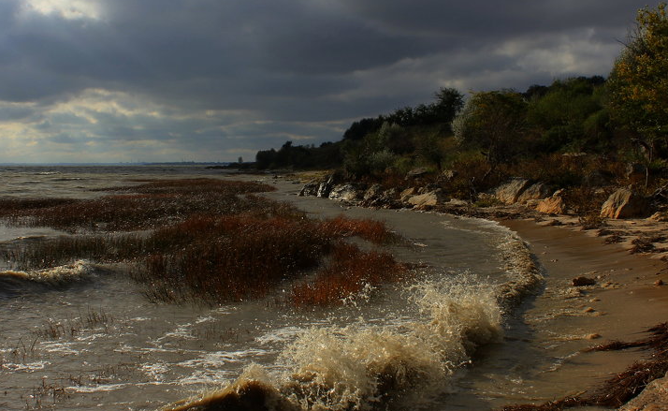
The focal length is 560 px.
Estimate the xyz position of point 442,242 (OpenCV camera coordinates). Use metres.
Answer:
(3.47, 1.20, 18.35)

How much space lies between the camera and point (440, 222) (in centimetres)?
2402

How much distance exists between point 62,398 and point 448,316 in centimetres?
512

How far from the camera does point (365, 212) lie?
95.1 ft

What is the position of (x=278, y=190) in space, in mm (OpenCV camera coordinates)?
(-4947, -1275, 48797)

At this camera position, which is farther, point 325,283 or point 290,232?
point 290,232

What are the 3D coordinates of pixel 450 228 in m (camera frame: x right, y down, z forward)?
(4.42, 0.91, 21.68)

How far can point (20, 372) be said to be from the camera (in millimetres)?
6993

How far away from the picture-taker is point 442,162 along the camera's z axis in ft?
144

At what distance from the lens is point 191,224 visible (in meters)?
20.1

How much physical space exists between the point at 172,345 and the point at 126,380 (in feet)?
5.12

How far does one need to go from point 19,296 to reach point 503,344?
9.40 meters

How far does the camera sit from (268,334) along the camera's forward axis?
352 inches

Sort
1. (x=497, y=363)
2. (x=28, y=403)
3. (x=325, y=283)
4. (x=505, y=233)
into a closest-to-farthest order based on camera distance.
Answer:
(x=28, y=403) → (x=497, y=363) → (x=325, y=283) → (x=505, y=233)

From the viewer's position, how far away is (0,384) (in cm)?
656

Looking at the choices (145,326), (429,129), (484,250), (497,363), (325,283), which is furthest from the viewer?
(429,129)

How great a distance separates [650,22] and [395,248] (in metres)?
13.1

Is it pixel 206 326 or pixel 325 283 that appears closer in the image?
pixel 206 326

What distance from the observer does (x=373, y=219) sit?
80.7 ft

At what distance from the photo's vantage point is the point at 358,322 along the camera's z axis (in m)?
9.43

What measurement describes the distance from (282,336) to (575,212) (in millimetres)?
16918

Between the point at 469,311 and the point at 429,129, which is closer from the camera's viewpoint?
the point at 469,311

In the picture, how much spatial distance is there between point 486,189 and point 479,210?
16.4 ft
